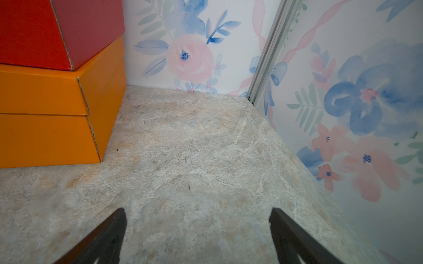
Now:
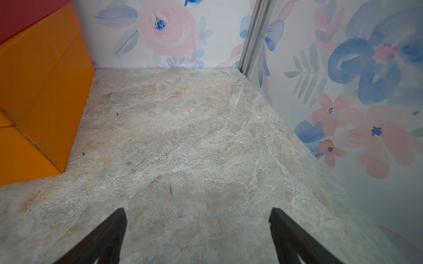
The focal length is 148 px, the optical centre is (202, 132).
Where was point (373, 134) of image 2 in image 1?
[365, 161]
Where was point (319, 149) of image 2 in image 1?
[319, 173]
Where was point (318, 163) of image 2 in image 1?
[317, 182]
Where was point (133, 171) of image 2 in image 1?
[157, 168]
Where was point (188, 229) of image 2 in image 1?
[203, 220]
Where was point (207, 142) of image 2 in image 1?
[220, 153]
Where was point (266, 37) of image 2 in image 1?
[272, 75]
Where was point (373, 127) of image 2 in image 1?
[364, 154]
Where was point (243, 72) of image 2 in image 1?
[251, 101]
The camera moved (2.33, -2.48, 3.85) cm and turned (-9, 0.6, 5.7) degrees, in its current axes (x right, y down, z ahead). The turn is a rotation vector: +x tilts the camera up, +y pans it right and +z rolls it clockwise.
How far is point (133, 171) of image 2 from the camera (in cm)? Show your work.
Same point in image 1: (157, 168)
Lens distortion: small
With the camera's turn undone = (157, 168) rotated by (9, -0.6, -5.7) degrees = (159, 148)
Disparity in x = 159 - 133 = 26 px
Pixels from centre = 159 - 202 = -43 px
Depth = (focal length * move right - pixels from centre * move ahead) / disparity = (148 * 2.33 - (-43) * 3.85) / 26 = (344.84 - (-165.55)) / 26 = 510.39 / 26 = 19.6 cm
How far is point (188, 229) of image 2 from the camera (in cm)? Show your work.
Same point in image 1: (203, 220)
Lens distortion: small, but non-square pixels can throw off triangulation
Estimated depth ~ 15.5 cm
